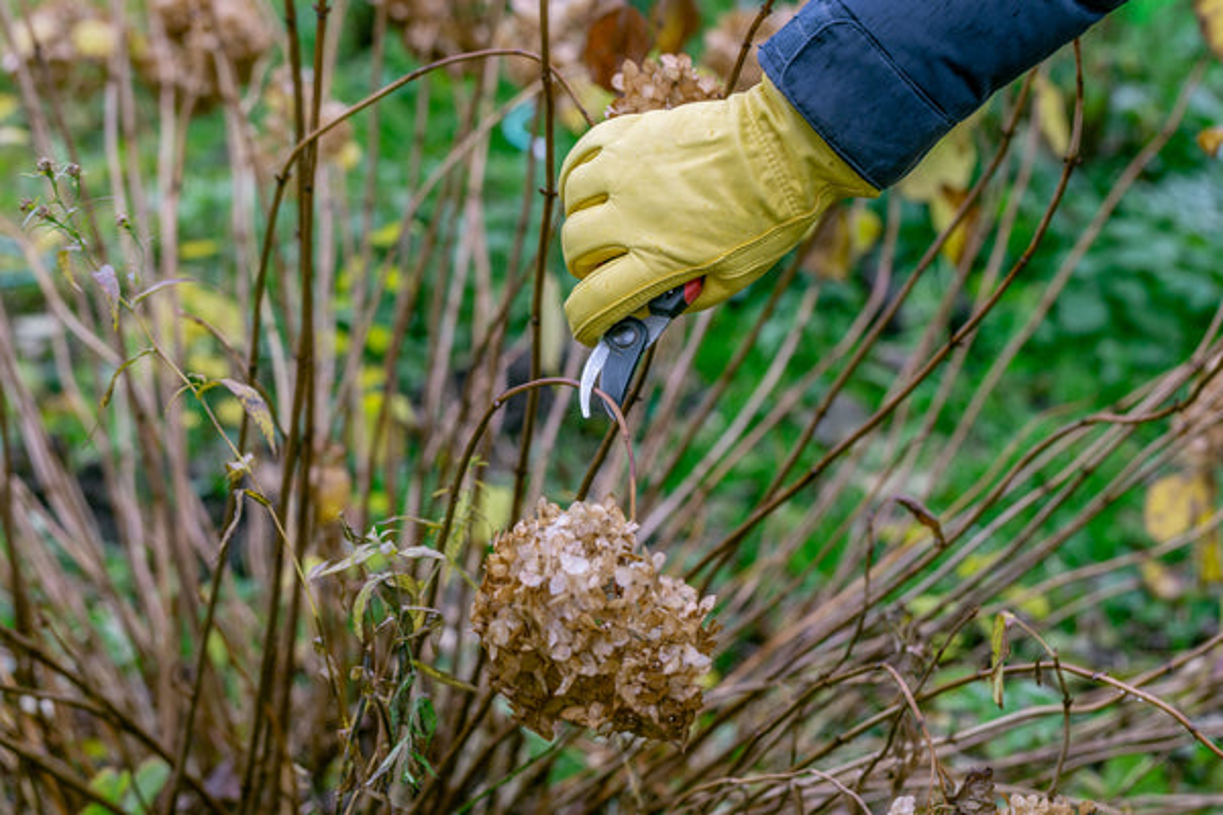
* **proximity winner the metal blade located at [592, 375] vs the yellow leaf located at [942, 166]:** the metal blade
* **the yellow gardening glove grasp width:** 111 mm
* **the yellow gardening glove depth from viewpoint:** 909 mm
